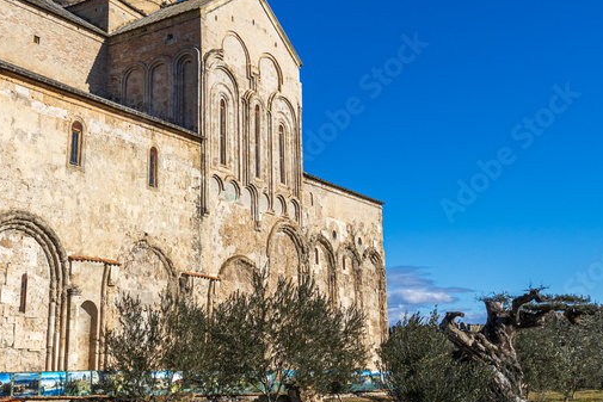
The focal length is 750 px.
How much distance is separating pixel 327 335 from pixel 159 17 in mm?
14956

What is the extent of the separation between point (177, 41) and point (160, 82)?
4.93 ft

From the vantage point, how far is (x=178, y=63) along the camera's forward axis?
24244 mm

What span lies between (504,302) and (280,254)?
801cm

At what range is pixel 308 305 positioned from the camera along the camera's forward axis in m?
13.8

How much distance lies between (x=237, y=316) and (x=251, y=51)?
14.8 metres

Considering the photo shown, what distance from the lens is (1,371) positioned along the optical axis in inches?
655

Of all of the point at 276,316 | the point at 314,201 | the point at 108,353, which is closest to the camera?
the point at 276,316

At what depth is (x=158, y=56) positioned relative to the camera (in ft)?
80.6

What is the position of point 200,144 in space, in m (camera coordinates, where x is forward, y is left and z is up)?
(23.26, 3.18, 1.75)

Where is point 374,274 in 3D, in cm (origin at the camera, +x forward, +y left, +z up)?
(3313, -304, -313)

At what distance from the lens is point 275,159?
26812 millimetres

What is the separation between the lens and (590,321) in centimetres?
3148

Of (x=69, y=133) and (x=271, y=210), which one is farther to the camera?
(x=271, y=210)

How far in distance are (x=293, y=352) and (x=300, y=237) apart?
1427 cm

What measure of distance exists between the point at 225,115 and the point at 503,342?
11.0m

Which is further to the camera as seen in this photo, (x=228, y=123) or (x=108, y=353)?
(x=228, y=123)

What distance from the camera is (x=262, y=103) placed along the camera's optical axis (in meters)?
26.5

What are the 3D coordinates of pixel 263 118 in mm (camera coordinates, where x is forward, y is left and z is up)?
(26522, 1374, 2925)

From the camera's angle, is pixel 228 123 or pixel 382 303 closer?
pixel 228 123

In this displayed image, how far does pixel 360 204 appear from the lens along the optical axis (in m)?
32.5

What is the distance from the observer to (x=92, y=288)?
18.9m

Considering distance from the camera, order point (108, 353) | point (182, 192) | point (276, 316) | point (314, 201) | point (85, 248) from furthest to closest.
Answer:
point (314, 201)
point (182, 192)
point (85, 248)
point (108, 353)
point (276, 316)
